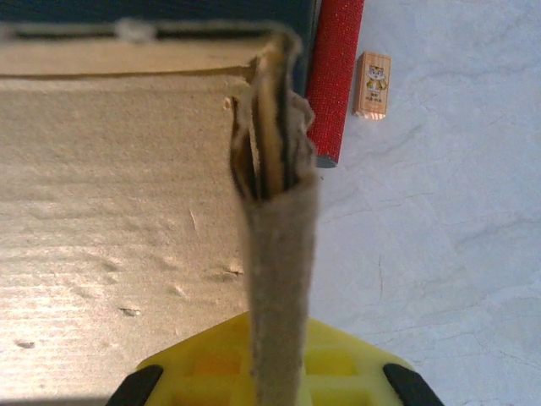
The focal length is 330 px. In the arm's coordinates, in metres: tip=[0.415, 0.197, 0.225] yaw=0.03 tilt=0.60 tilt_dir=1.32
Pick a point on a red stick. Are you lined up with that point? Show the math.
Red stick: pixel (336, 76)
Spot straight below the gripper: (228, 271)
Offset right in the image ~ 0.089 m
Offset up in the image ~ 0.166 m
Image right, in the arm's axes = (cos(yaw), sin(yaw)) = (cos(0.03), sin(0.03)) = (1.000, 0.030)
Image up, in the arm's axes = (-sin(yaw), cos(yaw)) = (-0.030, 1.000)
Move = offset right * image right + offset up * image up = 0.089 * (1.000, 0.030) + 0.166 * (-0.030, 1.000) = (0.084, 0.169) m
Goal = tip + move = (0.415, 0.197) + (0.084, 0.169) = (0.499, 0.366) m
Length of the move = sqrt(0.084**2 + 0.169**2) = 0.189 m
Lined up (within 0.02 m)? 0.189 >= 0.02, so no
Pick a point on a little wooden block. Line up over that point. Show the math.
Little wooden block: pixel (374, 85)
Spot straight below the gripper: (228, 271)
Offset right in the image ~ 0.136 m
Offset up in the image ~ 0.173 m
Image right, in the arm's axes = (cos(yaw), sin(yaw)) = (cos(0.03), sin(0.03)) = (1.000, 0.030)
Image up, in the arm's axes = (-sin(yaw), cos(yaw)) = (-0.030, 1.000)
Move = offset right * image right + offset up * image up = 0.136 * (1.000, 0.030) + 0.173 * (-0.030, 1.000) = (0.131, 0.177) m
Goal = tip + move = (0.415, 0.197) + (0.131, 0.177) = (0.546, 0.374) m
Length of the move = sqrt(0.131**2 + 0.177**2) = 0.220 m
Lined up to begin with (within 0.02 m)? 0.220 >= 0.02, so no
